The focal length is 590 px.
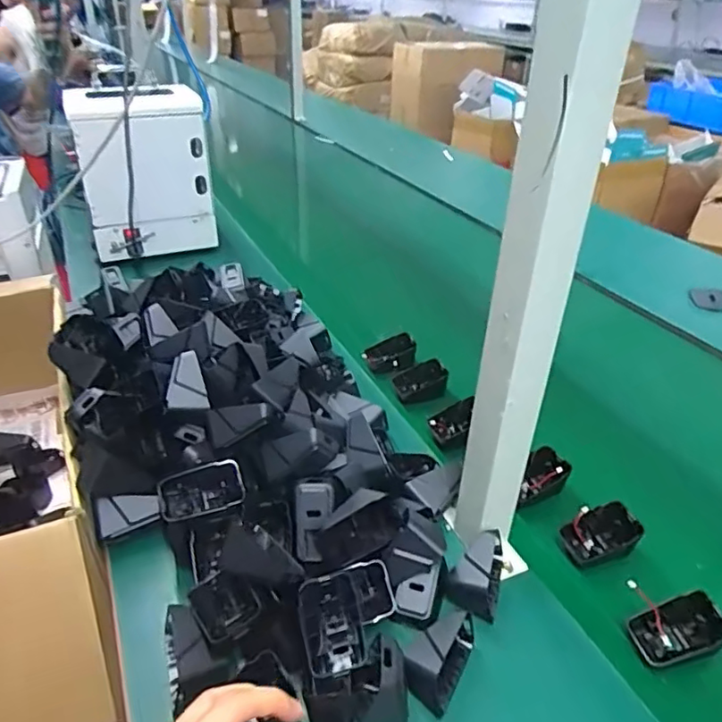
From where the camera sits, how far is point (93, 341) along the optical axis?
67.8cm

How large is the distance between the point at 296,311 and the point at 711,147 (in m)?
2.19

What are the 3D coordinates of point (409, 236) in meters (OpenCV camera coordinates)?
(0.228, -0.584, 2.753)

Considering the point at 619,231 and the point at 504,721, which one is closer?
the point at 504,721

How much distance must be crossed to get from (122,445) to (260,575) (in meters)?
0.20

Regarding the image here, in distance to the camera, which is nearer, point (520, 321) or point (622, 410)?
point (520, 321)

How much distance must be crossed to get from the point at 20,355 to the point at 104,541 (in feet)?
1.52

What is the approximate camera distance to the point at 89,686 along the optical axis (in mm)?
494

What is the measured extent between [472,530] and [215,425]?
261mm

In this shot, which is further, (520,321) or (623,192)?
(623,192)

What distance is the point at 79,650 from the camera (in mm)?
498

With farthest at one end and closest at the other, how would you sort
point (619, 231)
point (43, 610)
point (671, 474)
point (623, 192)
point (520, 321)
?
point (623, 192) > point (619, 231) > point (671, 474) > point (43, 610) > point (520, 321)

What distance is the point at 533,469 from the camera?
2.157 ft

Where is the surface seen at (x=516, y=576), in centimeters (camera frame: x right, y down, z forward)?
(14.5, 20.0, 54.6)

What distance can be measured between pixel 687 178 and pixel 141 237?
2.15 m

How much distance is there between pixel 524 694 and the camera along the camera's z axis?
45.2cm

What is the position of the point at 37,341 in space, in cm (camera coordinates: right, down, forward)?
(-47.8, -2.8, 86.9)

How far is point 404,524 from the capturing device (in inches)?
20.03

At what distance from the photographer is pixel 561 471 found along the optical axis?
607 mm

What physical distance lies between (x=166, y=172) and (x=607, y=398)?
0.82m

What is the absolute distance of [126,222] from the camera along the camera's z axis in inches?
39.62

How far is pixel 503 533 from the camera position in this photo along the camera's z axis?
551 millimetres

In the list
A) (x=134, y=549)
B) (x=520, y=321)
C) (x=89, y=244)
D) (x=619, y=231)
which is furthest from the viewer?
(x=619, y=231)
